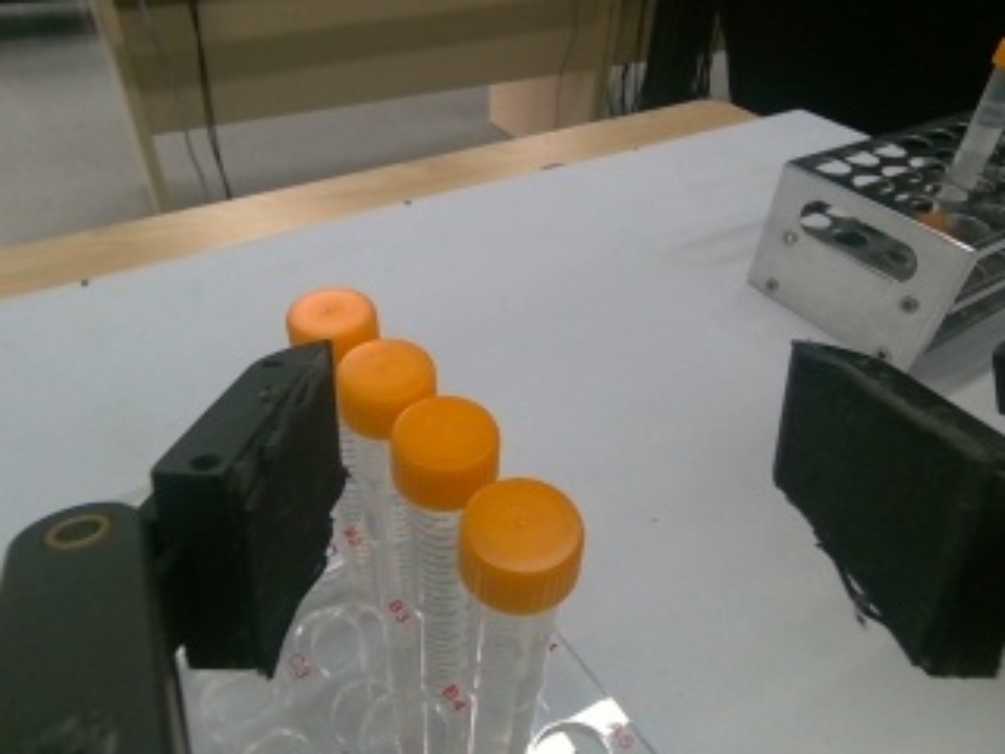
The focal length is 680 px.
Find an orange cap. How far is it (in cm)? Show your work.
Position in the image: (519, 541)
Opposite edges: (521, 479), (521, 614)
Size in pixels = 614 − 479 = 135 px
Real size ≈ 2.2 cm
Depth = focal length × real size / size in pixels = 680 × 2.2 / 135 = 11.1 cm
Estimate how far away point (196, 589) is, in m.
0.07
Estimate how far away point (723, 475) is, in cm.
28.3
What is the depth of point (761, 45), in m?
1.37
